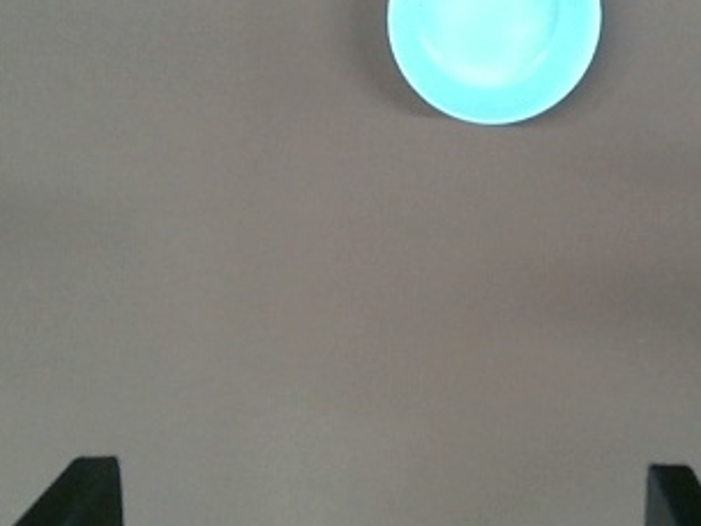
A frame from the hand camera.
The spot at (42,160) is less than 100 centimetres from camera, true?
Yes.
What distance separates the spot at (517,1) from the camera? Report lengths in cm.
Roughly 51.1 centimetres.
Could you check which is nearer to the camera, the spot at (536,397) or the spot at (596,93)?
The spot at (596,93).
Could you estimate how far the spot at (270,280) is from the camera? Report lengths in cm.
Roughly 59.4 centimetres.
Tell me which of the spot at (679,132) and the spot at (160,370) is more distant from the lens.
The spot at (160,370).
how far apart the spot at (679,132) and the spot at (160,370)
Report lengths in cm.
Roughly 37.4 centimetres.
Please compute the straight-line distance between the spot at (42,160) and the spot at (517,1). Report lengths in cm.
Roughly 31.0 centimetres.
